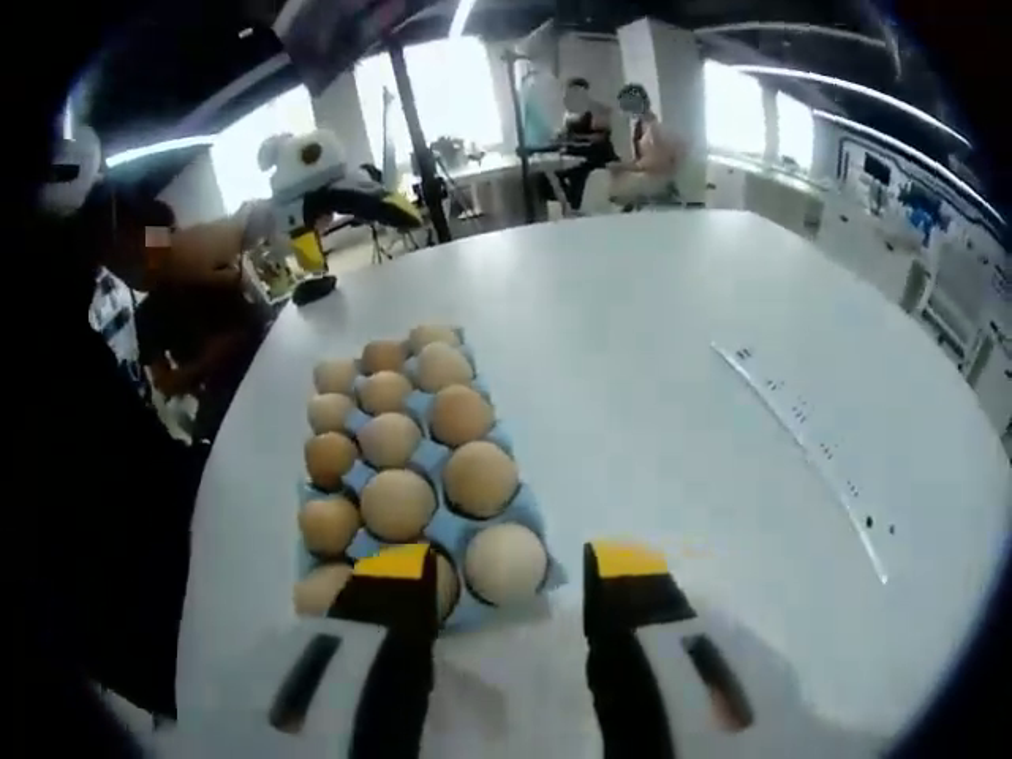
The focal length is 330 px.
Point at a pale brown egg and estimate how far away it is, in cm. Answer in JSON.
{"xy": [479, 473], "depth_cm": 16.2}
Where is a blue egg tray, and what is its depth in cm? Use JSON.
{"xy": [448, 530], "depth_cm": 15.6}
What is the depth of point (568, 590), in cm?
13.1
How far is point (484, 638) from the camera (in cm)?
11.6
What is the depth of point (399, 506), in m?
0.15
